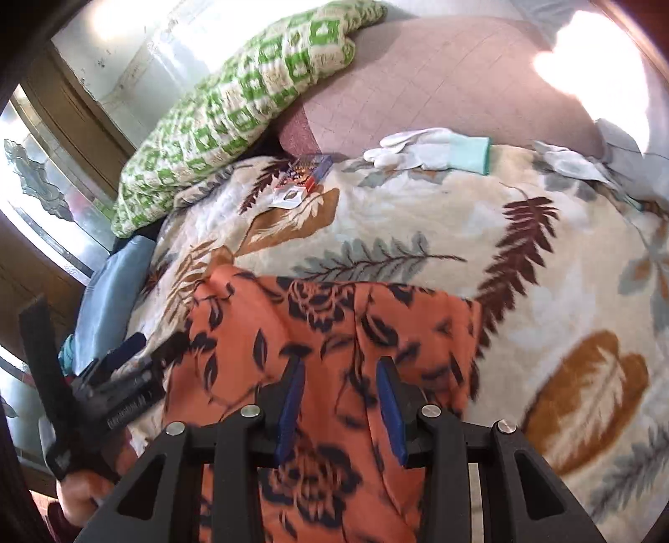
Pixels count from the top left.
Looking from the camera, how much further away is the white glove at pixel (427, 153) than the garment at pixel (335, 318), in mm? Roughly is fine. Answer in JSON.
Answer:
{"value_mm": 122}
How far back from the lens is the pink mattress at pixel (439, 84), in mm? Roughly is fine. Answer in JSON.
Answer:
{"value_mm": 235}
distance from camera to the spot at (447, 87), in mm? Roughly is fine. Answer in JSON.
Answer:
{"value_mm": 234}
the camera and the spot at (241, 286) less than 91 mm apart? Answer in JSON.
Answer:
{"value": false}
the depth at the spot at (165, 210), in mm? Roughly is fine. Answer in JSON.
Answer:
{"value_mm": 451}
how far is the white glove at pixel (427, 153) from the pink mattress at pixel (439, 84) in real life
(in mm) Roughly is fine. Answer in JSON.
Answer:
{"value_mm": 108}
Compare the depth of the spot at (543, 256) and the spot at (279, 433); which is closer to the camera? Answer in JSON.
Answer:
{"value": "spot at (279, 433)"}
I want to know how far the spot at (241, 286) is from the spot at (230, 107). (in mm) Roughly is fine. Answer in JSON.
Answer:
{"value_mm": 288}
